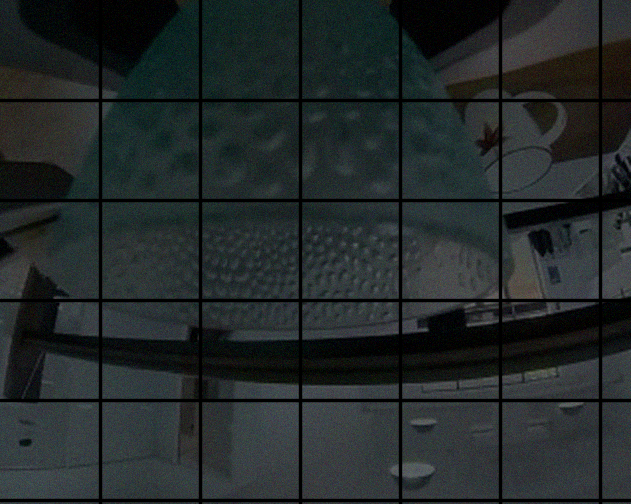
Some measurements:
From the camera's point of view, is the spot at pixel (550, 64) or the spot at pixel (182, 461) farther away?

The spot at pixel (182, 461)

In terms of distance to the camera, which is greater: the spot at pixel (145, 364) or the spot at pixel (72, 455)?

The spot at pixel (72, 455)

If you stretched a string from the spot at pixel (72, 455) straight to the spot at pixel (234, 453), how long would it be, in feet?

6.7 feet

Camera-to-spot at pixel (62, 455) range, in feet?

8.2 feet

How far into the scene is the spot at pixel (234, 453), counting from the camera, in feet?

10.2 feet

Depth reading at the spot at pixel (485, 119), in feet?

0.9 feet

